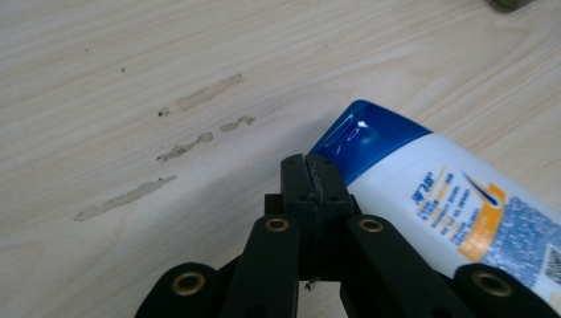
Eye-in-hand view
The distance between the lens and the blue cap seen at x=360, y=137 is 11.9 centimetres.
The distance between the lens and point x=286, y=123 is 15.3 centimetres.
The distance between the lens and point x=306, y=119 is 15.4 centimetres.
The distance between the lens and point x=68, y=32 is 16.4 centimetres.
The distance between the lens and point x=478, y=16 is 18.7 centimetres.
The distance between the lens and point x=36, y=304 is 11.8 centimetres.
